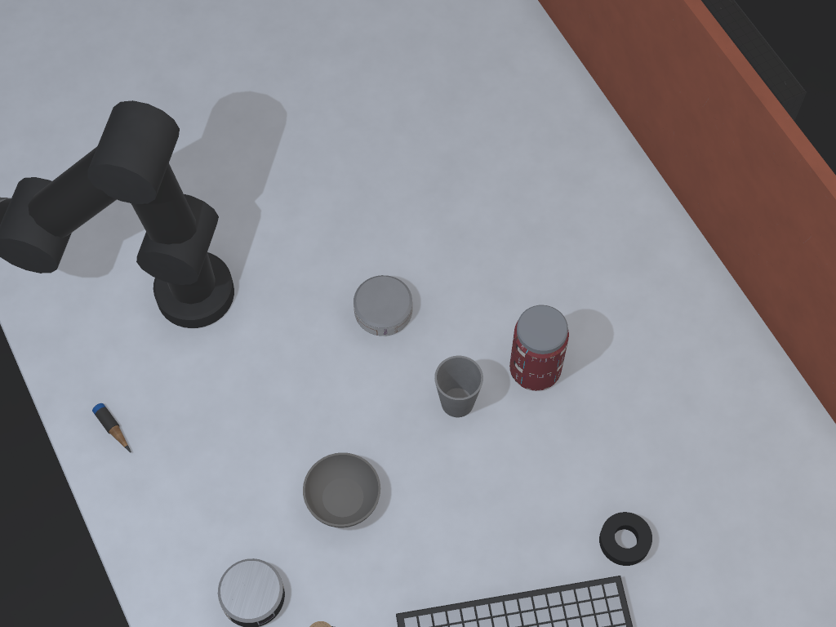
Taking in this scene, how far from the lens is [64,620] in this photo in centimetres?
271.1

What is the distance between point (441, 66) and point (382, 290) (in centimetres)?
43.2

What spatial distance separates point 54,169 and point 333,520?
720 millimetres

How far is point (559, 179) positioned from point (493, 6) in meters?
0.35

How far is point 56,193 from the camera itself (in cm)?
173.4

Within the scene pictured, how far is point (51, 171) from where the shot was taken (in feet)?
6.97

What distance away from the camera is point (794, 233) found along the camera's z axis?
1809mm

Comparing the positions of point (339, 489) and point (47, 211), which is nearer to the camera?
point (47, 211)

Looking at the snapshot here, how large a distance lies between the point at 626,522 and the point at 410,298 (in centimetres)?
44.0

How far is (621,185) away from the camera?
2110mm

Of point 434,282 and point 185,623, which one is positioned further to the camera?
point 434,282

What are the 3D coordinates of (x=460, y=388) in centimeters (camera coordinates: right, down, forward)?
(6.1, 10.6, 195.6)

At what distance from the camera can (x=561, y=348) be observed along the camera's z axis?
1.86 m

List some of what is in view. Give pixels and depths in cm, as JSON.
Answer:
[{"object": "cup", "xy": [458, 384], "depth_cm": 194.9}, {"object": "can", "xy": [383, 305], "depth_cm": 198.1}]

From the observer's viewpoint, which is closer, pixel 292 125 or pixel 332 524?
pixel 332 524

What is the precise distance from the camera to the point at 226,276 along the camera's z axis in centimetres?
200.3

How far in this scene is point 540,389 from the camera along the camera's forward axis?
1.95 metres

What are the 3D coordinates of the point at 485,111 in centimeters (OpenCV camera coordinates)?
(10.6, -31.7, 217.2)
